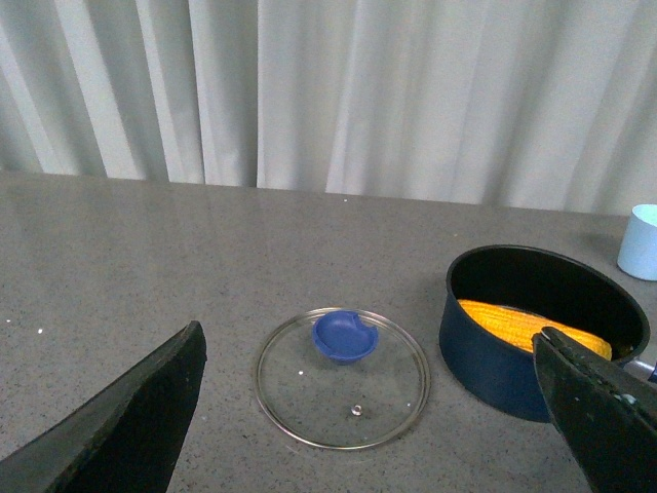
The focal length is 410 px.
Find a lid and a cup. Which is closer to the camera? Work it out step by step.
Lid: pixel (330, 403), depth ~ 37.0 cm
Cup: pixel (638, 256), depth ~ 53.5 cm
Comparison: 37.0 < 53.5
Closer: lid
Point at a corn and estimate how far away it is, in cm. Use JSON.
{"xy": [514, 326], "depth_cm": 40.6}
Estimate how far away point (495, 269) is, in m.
0.46
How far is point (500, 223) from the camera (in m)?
0.67
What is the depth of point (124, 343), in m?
0.43
